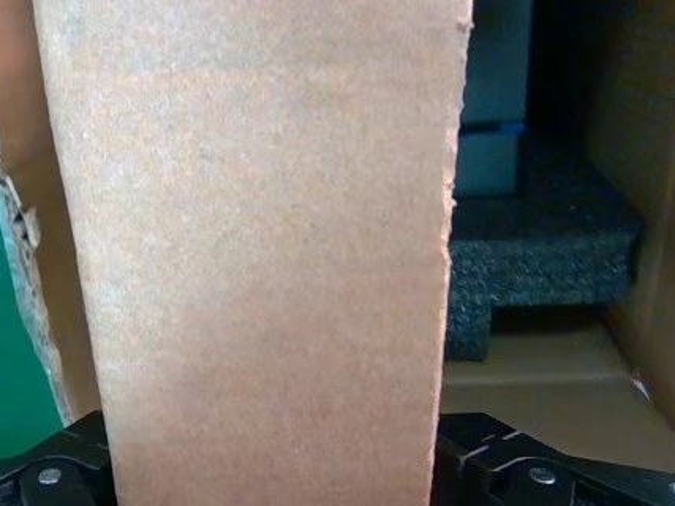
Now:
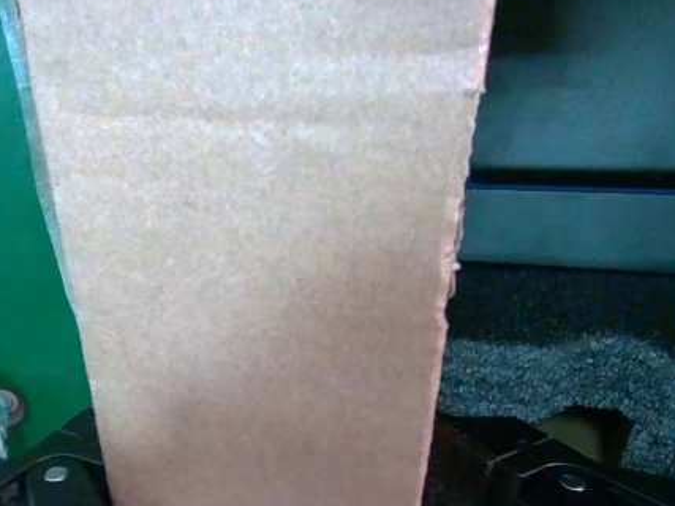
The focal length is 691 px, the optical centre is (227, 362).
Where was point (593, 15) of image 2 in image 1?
hidden
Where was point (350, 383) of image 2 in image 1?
moved
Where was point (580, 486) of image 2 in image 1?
on the gripper
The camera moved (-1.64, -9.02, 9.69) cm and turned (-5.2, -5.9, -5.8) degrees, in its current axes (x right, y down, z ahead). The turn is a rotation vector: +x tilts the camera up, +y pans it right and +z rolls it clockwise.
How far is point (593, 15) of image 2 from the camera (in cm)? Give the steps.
Same point in image 1: hidden, so can't triangulate
Estimated depth ≈ 31.9 cm
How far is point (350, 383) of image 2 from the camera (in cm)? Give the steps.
Same point in image 1: it moved, so can't triangulate
Estimated depth ≈ 10.9 cm
